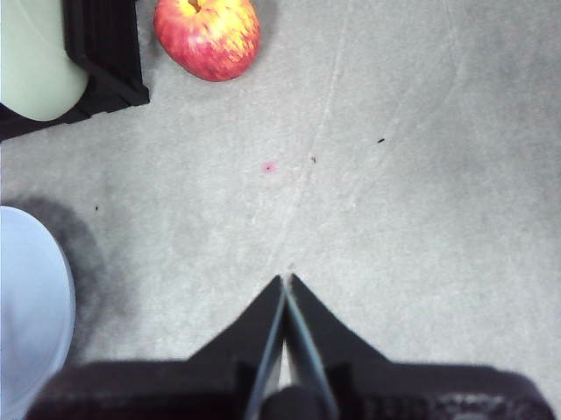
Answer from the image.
How far past the fingertips, in the pointing direction, is the green plate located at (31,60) (millimetres)? Number only.
149
Please report the left/right offset of the apple from the gripper. In millimetres, please. Number only. Count left as positive.
55
How far should you strafe to line up with the green plate (millimetres)? Number only. Count left as positive.
159
How much up-down offset separates the apple from the TCP's approach line in the tool frame (millimetres)? Number only. Positive means up.
85
Please tell me how far I should go up or down in the end effector's frame to center on the green plate. In millimetres, please. Number only. Use signs: + is up.
70
In the direction the gripper is pointing, how far off is the apple (millimetres)? Number only.
186
